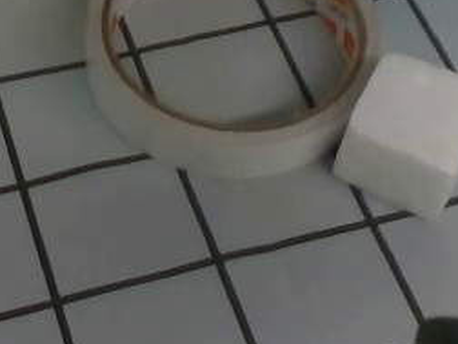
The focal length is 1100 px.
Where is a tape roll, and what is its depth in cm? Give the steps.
Location: (248, 150)
Edges: (89, 1), (361, 92)
Apparent span = √((361 - 89)² + (92 - 1)²) = 287 px
Physical span ≈ 9.3 cm
Depth = focal length × physical span / apparent span = 1100 × 9.3 / 287 = 35.6 cm
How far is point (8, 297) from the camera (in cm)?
32.4
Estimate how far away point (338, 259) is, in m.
0.332
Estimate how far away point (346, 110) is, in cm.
34.0
